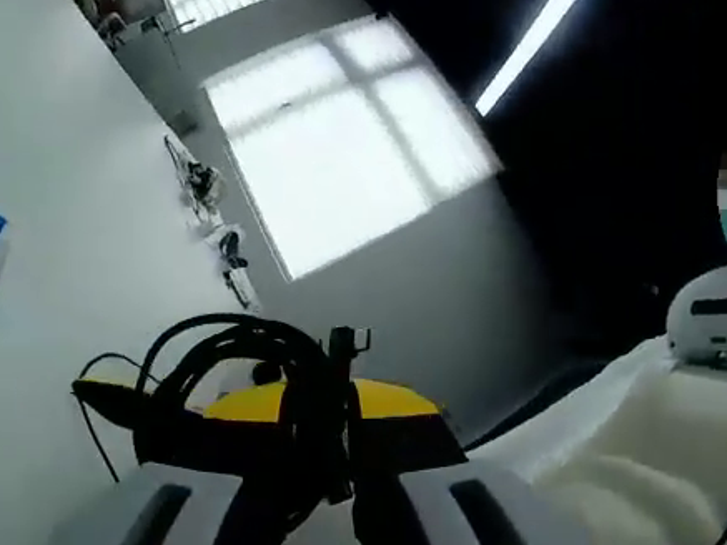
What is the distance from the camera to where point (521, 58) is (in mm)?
1606

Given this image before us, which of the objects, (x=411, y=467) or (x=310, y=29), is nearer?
(x=411, y=467)

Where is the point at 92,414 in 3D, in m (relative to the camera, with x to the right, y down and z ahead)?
(-0.273, 0.163, 0.264)

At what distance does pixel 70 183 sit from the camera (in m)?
0.38

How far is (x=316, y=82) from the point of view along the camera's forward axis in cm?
240.4

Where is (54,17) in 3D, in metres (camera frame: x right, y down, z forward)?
(-0.650, -0.527, 0.364)

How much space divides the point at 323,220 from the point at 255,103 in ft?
3.42

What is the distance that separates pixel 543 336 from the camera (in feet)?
8.31

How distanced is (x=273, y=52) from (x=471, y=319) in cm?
257.8

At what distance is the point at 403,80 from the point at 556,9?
5.055 ft

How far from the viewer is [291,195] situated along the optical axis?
2294 millimetres

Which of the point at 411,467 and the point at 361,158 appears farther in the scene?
the point at 361,158

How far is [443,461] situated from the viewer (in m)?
0.07

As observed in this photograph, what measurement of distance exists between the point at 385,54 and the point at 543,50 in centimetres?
149.0

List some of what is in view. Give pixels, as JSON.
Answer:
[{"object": "coiled black cable", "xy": [213, 343]}]

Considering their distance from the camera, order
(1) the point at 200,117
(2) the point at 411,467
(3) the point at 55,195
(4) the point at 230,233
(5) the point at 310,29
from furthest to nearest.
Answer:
(5) the point at 310,29 > (1) the point at 200,117 > (4) the point at 230,233 > (3) the point at 55,195 > (2) the point at 411,467

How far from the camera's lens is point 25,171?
0.881 ft

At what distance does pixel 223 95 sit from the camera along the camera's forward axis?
2.26 meters
